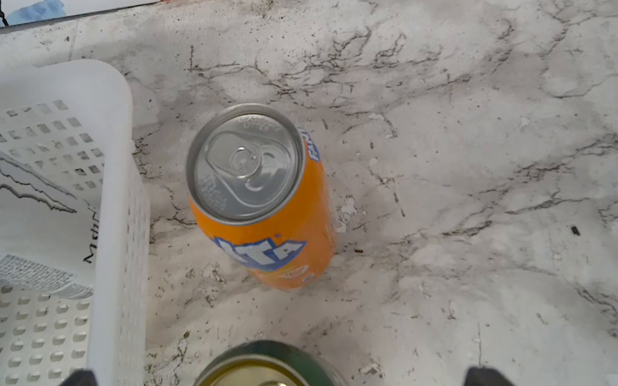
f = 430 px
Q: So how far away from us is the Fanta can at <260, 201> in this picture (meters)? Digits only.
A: 0.176
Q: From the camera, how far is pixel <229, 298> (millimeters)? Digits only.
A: 279
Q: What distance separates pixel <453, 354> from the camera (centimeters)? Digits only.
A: 25.5
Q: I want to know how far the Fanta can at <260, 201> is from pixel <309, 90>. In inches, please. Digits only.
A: 6.7
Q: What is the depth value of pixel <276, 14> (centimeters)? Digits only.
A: 35.8
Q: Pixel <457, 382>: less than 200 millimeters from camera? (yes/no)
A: No
